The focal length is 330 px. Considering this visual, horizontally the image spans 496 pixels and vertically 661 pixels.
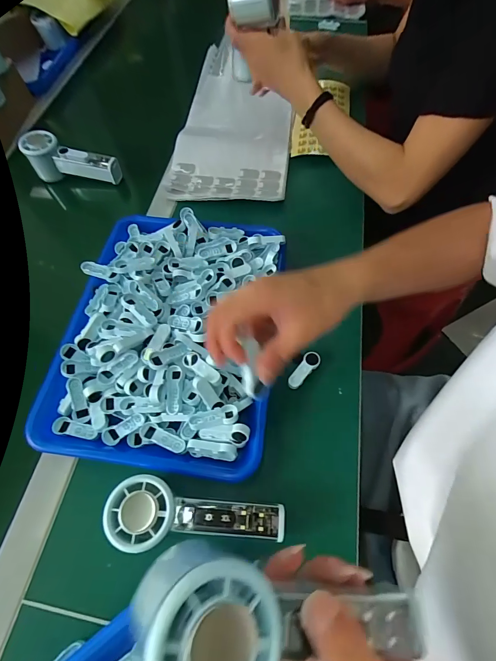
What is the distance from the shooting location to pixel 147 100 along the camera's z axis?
3.712 ft

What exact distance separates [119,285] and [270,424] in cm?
25.7

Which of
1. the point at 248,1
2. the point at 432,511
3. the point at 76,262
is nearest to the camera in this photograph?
the point at 432,511

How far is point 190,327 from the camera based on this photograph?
0.376m

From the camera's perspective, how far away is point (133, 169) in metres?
1.392

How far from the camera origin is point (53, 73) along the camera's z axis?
678mm

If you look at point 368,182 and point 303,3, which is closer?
point 368,182

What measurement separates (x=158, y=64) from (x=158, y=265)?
1009mm

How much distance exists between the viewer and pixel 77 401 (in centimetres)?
36.0

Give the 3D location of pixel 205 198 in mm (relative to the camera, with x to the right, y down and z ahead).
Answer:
(-67, -209, 520)

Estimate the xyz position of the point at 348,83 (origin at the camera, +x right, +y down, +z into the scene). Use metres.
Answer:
(0.199, -0.487, 0.646)

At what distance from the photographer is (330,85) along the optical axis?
0.637m

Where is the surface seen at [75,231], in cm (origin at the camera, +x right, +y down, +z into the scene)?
(-54.0, -31.0, 102.6)

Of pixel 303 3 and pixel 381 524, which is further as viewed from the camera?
pixel 303 3

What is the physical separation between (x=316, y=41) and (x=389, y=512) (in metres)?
0.689

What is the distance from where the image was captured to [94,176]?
534mm

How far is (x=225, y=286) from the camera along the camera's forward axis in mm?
397

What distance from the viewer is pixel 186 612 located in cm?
13.4

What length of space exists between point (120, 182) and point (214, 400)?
0.416 meters

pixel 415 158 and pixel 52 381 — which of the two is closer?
pixel 52 381

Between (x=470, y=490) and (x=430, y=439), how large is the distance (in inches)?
2.20

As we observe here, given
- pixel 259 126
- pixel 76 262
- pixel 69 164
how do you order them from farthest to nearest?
1. pixel 76 262
2. pixel 259 126
3. pixel 69 164

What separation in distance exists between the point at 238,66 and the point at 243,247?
43.0cm
